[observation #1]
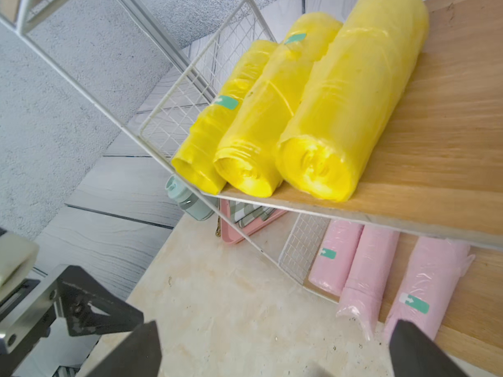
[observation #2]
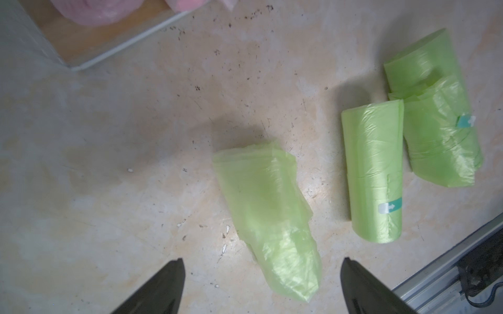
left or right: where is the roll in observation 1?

right

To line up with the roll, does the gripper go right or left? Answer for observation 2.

right

